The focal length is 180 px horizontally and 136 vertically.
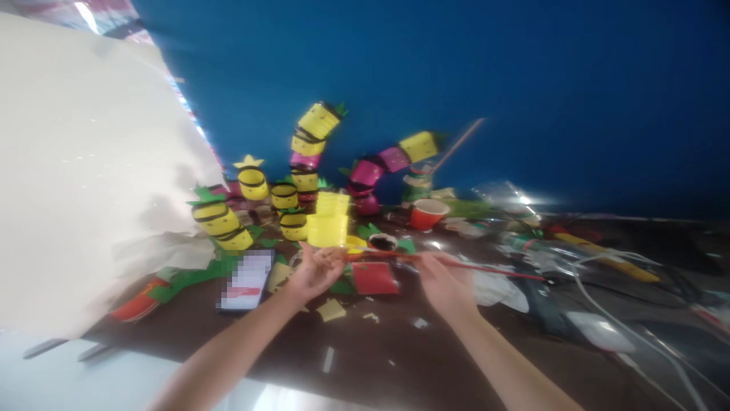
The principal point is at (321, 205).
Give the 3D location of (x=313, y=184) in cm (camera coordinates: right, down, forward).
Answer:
(-1.9, -6.7, 44.2)

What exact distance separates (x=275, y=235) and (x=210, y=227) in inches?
6.75

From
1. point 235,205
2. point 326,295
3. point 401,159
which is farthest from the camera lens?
point 235,205

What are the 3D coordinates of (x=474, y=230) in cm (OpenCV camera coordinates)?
(36.2, 7.9, 43.1)

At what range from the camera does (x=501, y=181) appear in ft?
1.339

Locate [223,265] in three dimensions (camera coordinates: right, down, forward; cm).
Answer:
(-20.9, 17.3, 39.0)

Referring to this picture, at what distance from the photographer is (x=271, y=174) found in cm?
45.3

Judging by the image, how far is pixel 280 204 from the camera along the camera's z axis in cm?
45.0

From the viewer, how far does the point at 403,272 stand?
0.362m

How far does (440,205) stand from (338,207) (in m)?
0.261

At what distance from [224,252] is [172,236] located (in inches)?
5.08

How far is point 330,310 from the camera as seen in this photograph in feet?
1.018

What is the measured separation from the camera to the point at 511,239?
39.7cm

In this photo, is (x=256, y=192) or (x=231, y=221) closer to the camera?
(x=231, y=221)

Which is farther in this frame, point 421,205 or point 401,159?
point 421,205

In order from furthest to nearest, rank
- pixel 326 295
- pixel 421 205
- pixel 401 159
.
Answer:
pixel 421 205
pixel 401 159
pixel 326 295

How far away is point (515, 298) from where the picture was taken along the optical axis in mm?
302

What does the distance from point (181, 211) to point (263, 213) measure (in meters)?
0.189

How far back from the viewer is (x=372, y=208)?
19.53 inches

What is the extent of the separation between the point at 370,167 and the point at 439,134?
7.25 inches

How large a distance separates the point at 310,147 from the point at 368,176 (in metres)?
0.152

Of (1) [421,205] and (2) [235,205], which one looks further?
(2) [235,205]

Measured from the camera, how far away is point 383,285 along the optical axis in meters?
0.340
